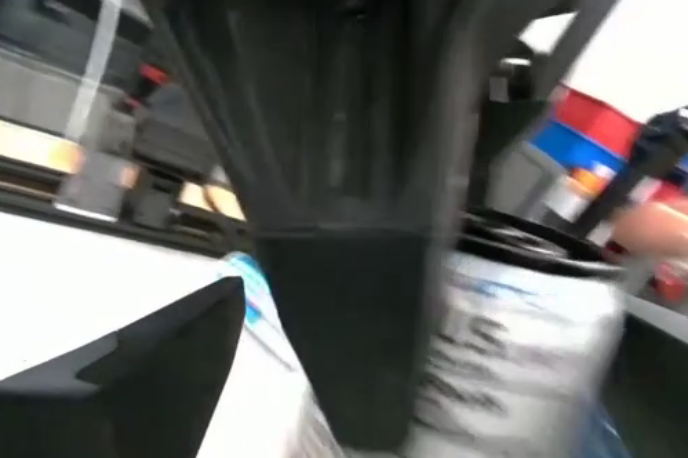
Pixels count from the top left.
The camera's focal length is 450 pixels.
Under 9.2 cm from my fingertips to the can at (530,329)?
yes
